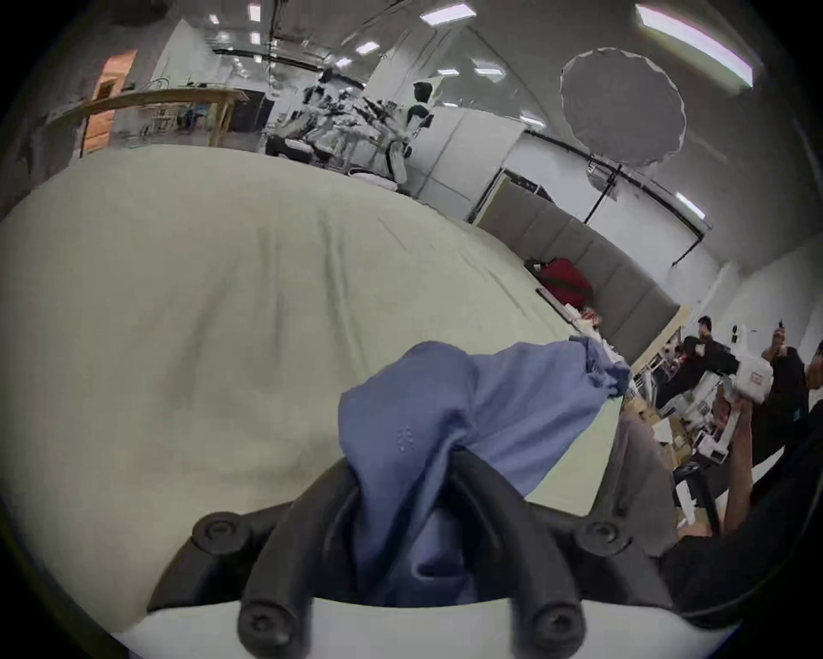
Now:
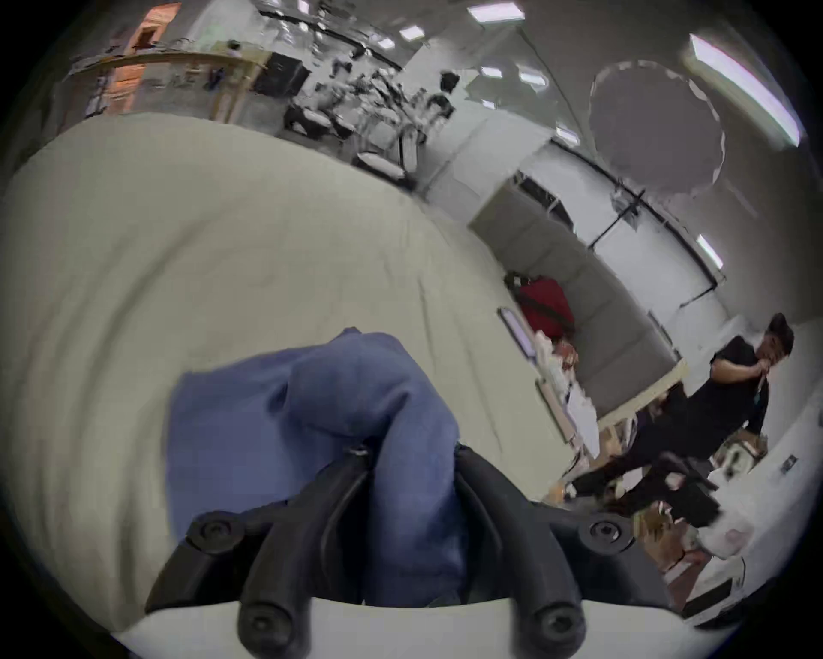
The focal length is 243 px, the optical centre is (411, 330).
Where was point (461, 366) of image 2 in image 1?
[542, 326]
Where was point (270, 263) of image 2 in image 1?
[412, 261]
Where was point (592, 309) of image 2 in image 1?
[603, 277]
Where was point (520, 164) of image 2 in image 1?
[503, 159]
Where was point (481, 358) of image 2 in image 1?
[547, 321]
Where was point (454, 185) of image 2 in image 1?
[444, 190]
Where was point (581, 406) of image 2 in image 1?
[613, 359]
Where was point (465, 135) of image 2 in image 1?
[444, 140]
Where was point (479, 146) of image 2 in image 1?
[460, 148]
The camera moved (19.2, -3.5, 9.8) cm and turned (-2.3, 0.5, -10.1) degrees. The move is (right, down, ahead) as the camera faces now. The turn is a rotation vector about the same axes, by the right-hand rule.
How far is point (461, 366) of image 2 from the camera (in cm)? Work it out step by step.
Same point in image 1: (542, 326)
Lens distortion: too large to triangulate
Depth: about 37.1 cm
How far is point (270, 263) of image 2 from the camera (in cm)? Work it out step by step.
Same point in image 1: (412, 261)
Lens distortion: too large to triangulate
Depth: about 26.2 cm
